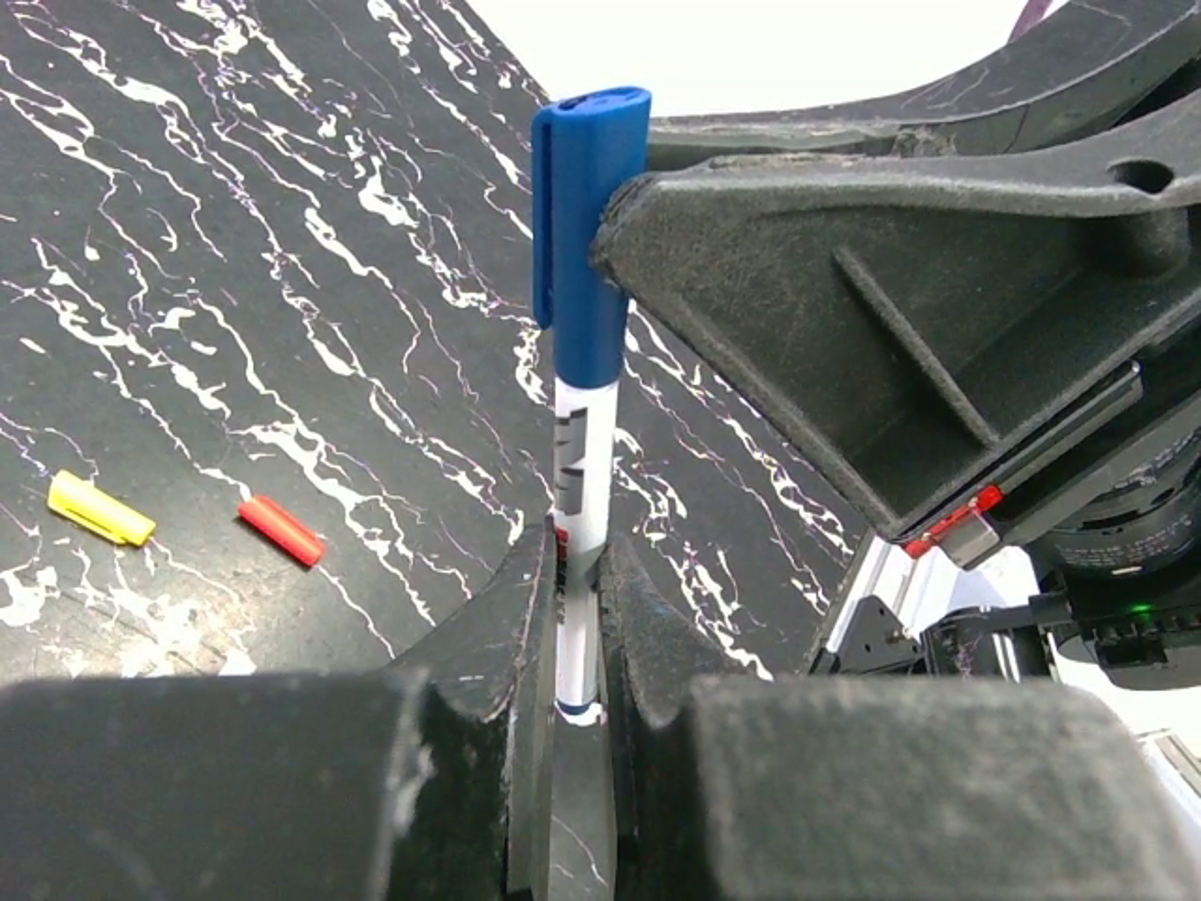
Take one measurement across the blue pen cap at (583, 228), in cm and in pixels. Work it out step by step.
Real span ≈ 4.0 cm
Edges: (573, 385), (592, 95)
Span in pixels = √((592 − 573)² + (385 − 95)²) = 291 px
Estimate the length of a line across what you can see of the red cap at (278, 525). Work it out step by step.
Real span ≈ 4.1 cm
Edges: (248, 501), (319, 557)
Span in pixels = √((319 − 248)² + (557 − 501)²) = 90 px
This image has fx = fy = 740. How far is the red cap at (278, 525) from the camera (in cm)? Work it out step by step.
Depth = focal length × real span ÷ span in pixels = 740 × 4.1 ÷ 90 = 33.7 cm
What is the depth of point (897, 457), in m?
0.132
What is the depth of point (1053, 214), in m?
0.103
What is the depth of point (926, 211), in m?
0.104
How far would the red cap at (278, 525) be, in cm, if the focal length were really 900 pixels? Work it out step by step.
Depth = focal length × real span ÷ span in pixels = 900 × 4.1 ÷ 90 = 41.0 cm
